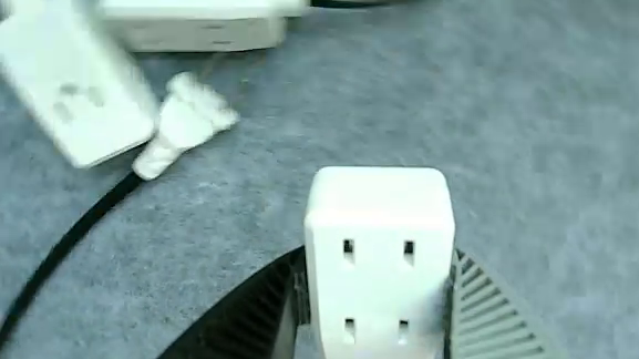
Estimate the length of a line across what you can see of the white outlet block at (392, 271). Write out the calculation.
Physical span ≈ 3.3 cm
Edge pixels: (308, 271), (449, 271)
Apparent span = 449 - 308 = 141 px
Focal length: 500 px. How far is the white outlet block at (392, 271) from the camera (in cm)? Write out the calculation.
Depth = focal length × physical span / apparent span = 500 × 3.3 / 141 = 11.7 cm
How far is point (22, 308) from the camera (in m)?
0.210
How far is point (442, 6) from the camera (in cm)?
16.4
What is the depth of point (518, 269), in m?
0.199
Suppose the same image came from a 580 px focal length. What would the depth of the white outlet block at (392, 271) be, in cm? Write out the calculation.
Depth = focal length × physical span / apparent span = 580 × 3.3 / 141 = 13.6 cm
